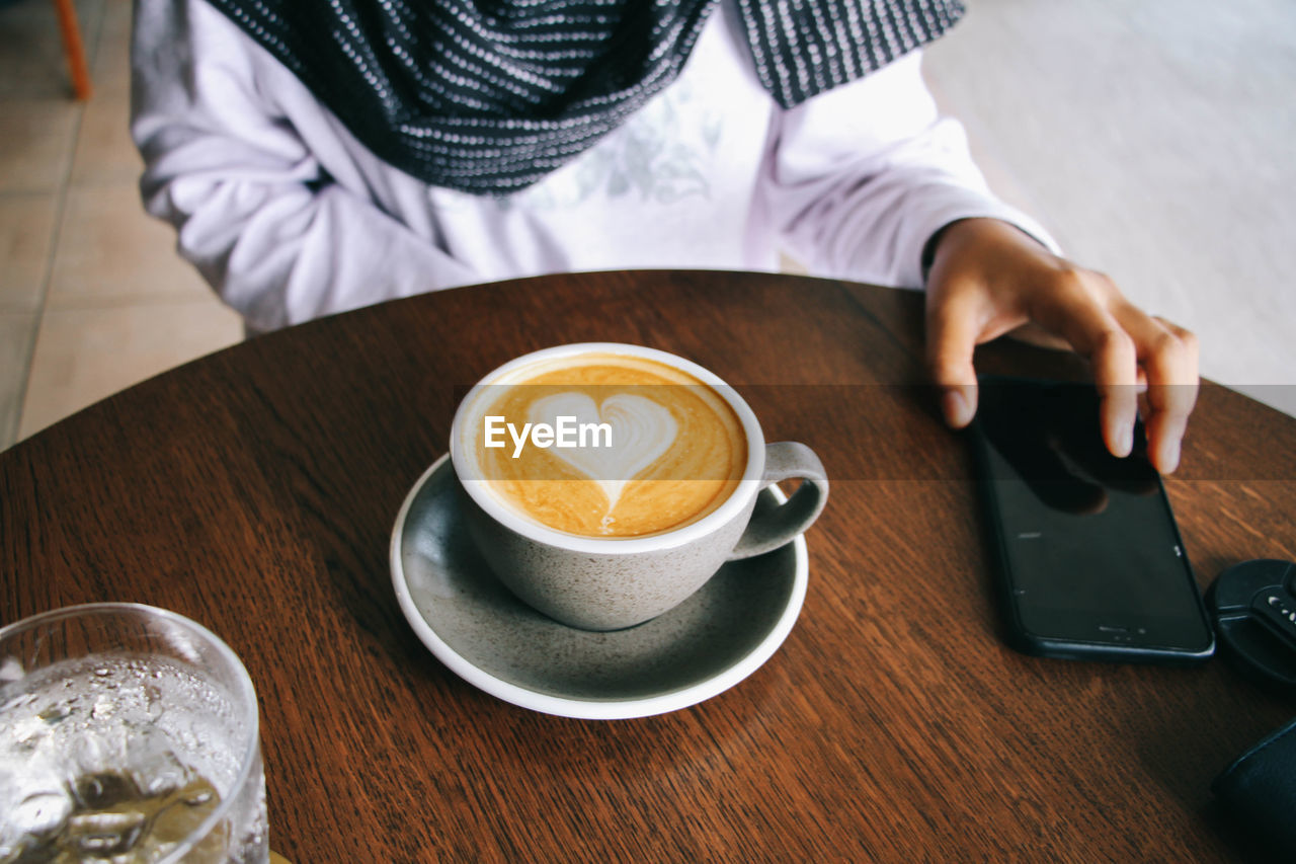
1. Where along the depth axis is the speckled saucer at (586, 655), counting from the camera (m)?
0.384 m
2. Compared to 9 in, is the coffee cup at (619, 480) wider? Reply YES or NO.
NO
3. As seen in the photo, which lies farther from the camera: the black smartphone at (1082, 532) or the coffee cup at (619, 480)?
the black smartphone
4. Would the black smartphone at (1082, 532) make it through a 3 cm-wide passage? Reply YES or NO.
NO
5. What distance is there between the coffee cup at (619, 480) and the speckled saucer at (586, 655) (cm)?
5.8 cm
